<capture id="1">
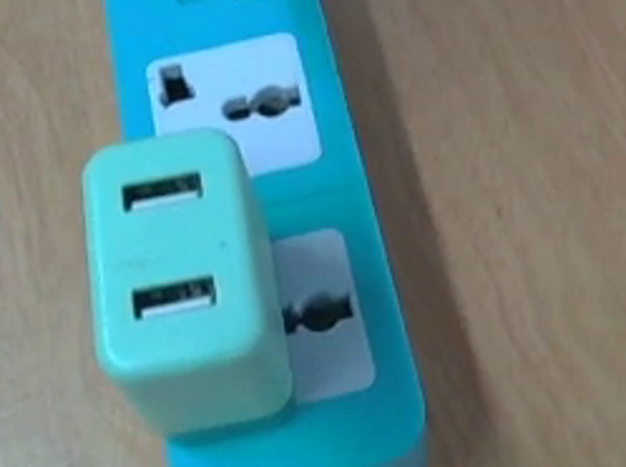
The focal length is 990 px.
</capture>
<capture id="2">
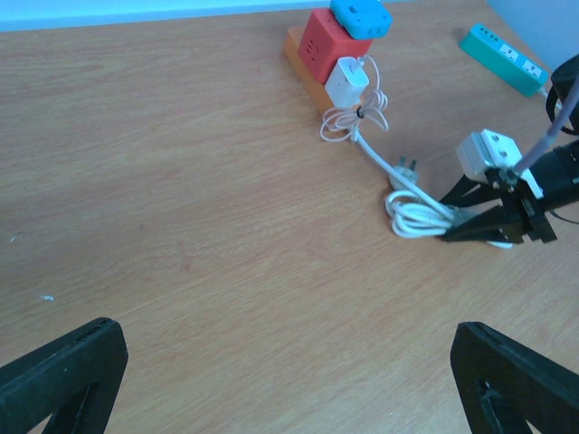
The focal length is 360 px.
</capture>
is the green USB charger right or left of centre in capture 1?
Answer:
left
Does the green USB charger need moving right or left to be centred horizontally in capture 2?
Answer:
left
